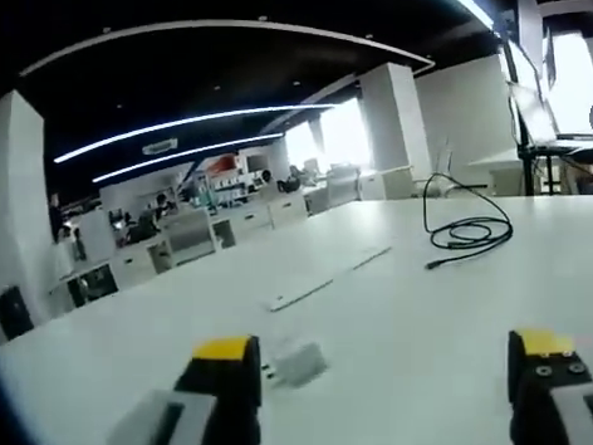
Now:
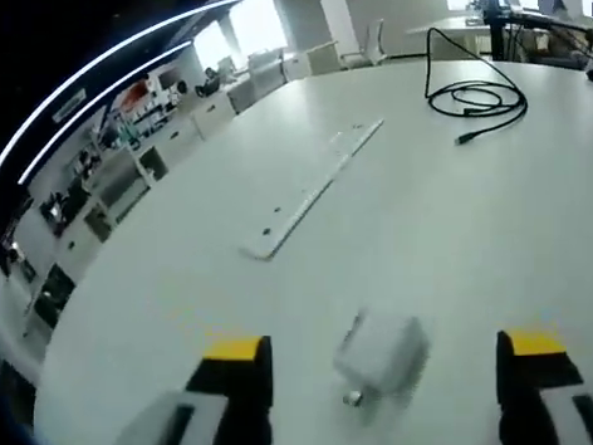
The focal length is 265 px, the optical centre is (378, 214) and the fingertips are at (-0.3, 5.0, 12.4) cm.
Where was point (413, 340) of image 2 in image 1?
[311, 355]
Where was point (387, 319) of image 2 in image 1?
[302, 338]
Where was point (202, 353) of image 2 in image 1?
[193, 353]
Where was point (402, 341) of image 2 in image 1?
[300, 352]
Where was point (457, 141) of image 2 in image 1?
[426, 267]
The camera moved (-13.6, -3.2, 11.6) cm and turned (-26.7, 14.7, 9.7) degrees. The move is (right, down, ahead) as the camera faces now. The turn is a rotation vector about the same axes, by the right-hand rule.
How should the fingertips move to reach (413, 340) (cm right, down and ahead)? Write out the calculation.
Same point in image 1: (311, 355)
Lens distortion: significant, but it mostly cancels in the depth
Without the rotation = (311, 355) rotated by (26.7, -14.7, -9.7) degrees = (261, 240)
Shift in x = 261 - 413 = -152 px
Pixels from centre = 261 - 378 = -117 px
Depth = (focal length * move right - pixels from centre * move ahead) / shift = (265 * (-13.6) - (-117) * 11.6) / (-152) = (-3604 - (-1357.2)) / (-152) = -2246.8 / (-152) = 14.8 cm
Right of the camera ~ 2.2 cm
Down from the camera ~ 7.7 cm
From the fingertips = (right, down, depth) - fingertips = (2.2, 7.7, 14.8) - (-0.3, 5.0, 12.4) = (2.5, 2.7, 2.4) cm
Between the fingers? no
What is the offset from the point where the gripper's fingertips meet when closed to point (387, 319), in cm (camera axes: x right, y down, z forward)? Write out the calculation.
Same point in image 1: (302, 338)
Lens distortion: significant, but it mostly cancels in the depth
Without the rotation = (302, 338) rotated by (26.7, -14.7, -9.7) degrees = (246, 228)
Shift in x = 246 - 387 = -141 px
Pixels from centre = 246 - 378 = -132 px
Depth = (focal length * move right - pixels from centre * move ahead) / shift = (265 * (-13.6) - (-132) * 11.6) / (-141) = (-3604 - (-1531.2)) / (-141) = -2072.8 / (-141) = 14.7 cm
Right of the camera ~ 0.6 cm
Down from the camera ~ 6.2 cm
From the fingertips = (right, down, depth) - fingertips = (0.6, 6.2, 14.7) - (-0.3, 5.0, 12.4) = (0.9, 1.2, 2.3) cm
Between the fingers? no
